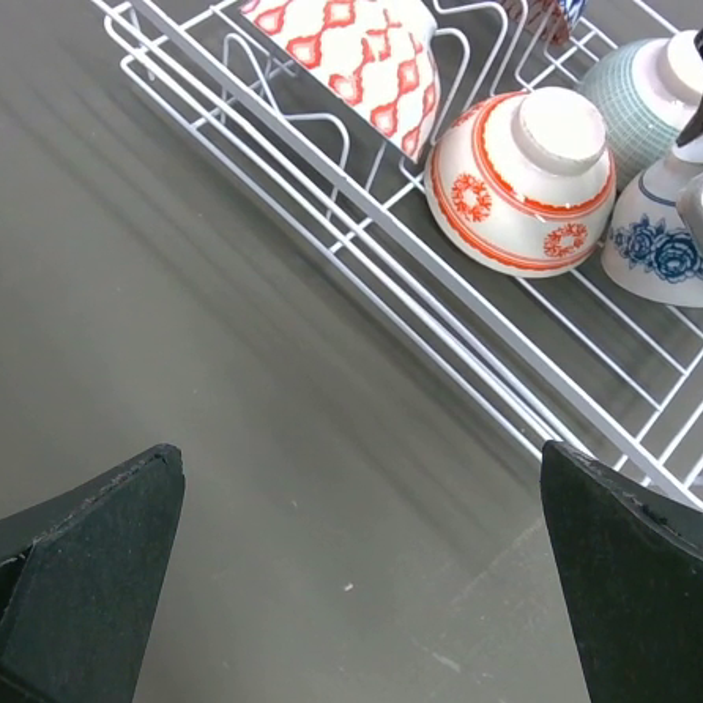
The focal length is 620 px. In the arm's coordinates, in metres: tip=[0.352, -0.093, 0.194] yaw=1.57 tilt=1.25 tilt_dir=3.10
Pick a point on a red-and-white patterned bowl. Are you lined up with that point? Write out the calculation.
Red-and-white patterned bowl: pixel (520, 177)
Going straight down, the gripper lands at: (319, 543)
Gap right in the picture ≈ 0.097 m
Gap up in the picture ≈ 0.178 m
Picture right, in the arm's axes = (cos(yaw), sin(yaw)) = (cos(1.57), sin(1.57)) = (0.001, 1.000)
Picture up, in the arm's axes = (-sin(yaw), cos(yaw)) = (-1.000, 0.001)
Move = gap right × picture right + gap up × picture up = 0.097 × (0.001, 1.000) + 0.178 × (-1.000, 0.001) = (-0.178, 0.097) m
New position = tip + move = (0.352, -0.093) + (-0.178, 0.097) = (0.174, 0.004) m
Length of the move = √((-0.178)² + 0.097²) = 0.203 m
Lined up (within 0.02 m)? 0.203 ≥ 0.02, so no
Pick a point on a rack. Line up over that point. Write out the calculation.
Rack: pixel (656, 390)
Going straight down, the gripper lands at: (319, 543)
Gap right in the picture ≈ 0.201 m
Gap up in the picture ≈ 0.092 m
Picture right, in the arm's axes = (cos(yaw), sin(yaw)) = (cos(1.57), sin(1.57)) = (0.001, 1.000)
Picture up, in the arm's axes = (-sin(yaw), cos(yaw)) = (-1.000, 0.001)
Move = gap right × picture right + gap up × picture up = 0.201 × (0.001, 1.000) + 0.092 × (-1.000, 0.001) = (-0.092, 0.201) m
New position = tip + move = (0.352, -0.093) + (-0.092, 0.201) = (0.260, 0.108) m
Length of the move = √((-0.092)² + 0.201²) = 0.221 m
Lined up to begin with (within 0.02 m)? 0.221 ≥ 0.02, so no
